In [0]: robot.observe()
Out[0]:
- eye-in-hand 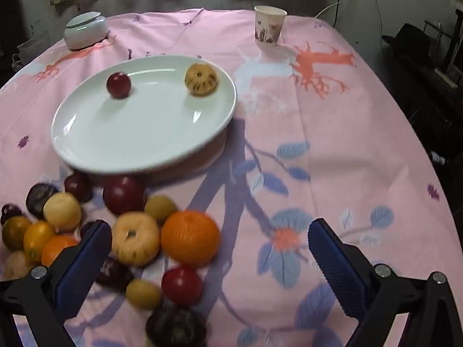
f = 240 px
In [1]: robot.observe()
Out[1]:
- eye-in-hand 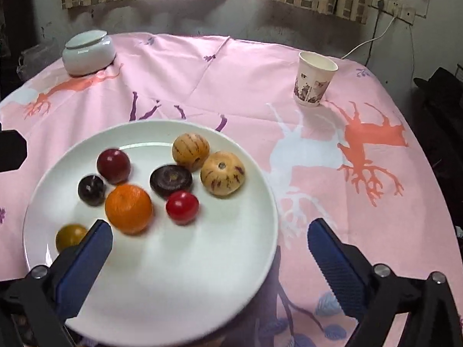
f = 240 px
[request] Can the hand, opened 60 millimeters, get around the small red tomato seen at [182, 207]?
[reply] Yes
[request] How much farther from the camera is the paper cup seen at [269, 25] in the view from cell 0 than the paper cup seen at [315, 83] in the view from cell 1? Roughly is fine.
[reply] 83 millimeters
